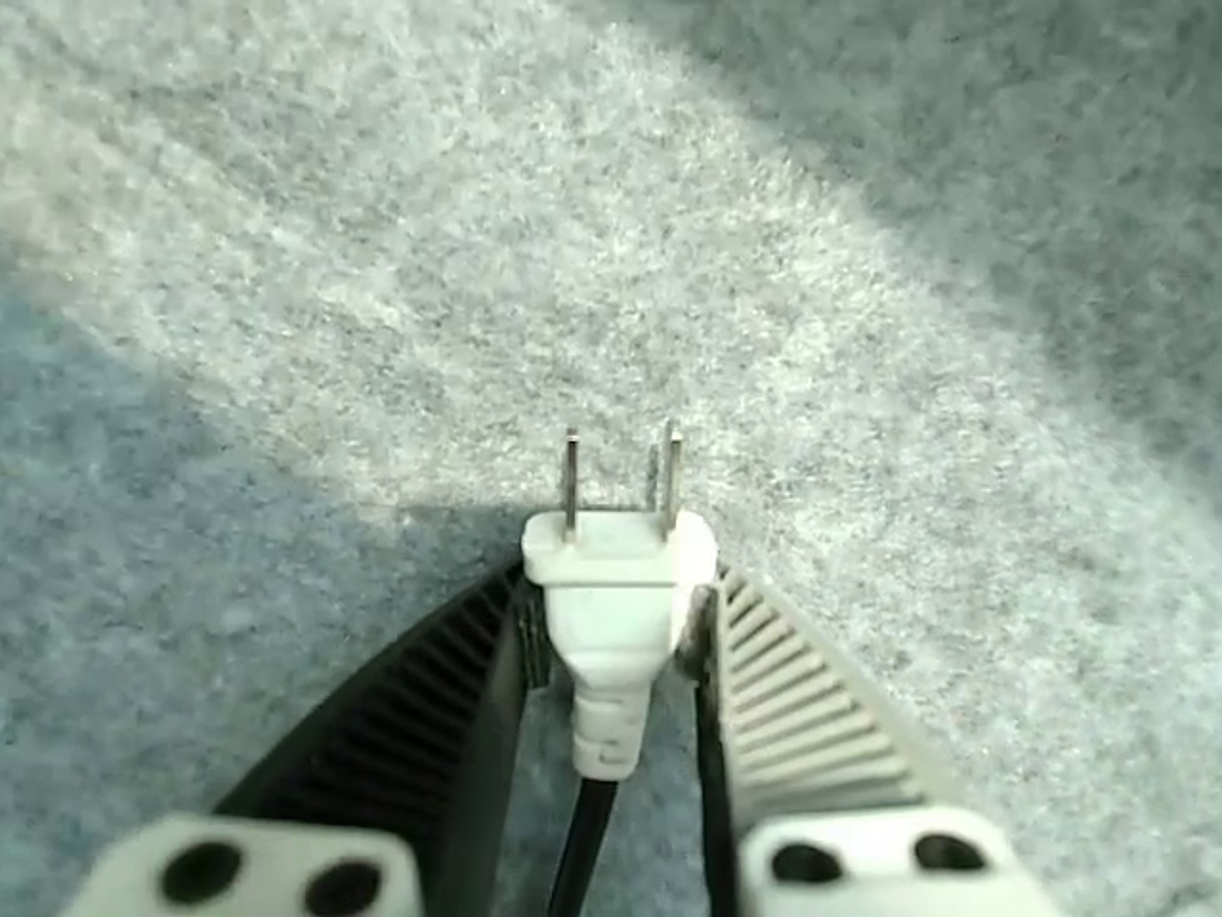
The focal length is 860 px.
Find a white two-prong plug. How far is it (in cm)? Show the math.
Location: (617, 572)
Edge pixels: (547, 618), (714, 576)
Size in the image = √((714 - 547)² + (618 - 576)²) = 172 px
Actual size ≈ 2.3 cm
Depth = focal length · actual size / size in the image = 860 · 2.3 / 172 = 11.5 cm
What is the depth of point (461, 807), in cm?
8.4
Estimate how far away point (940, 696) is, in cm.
13.7
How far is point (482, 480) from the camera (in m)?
0.123
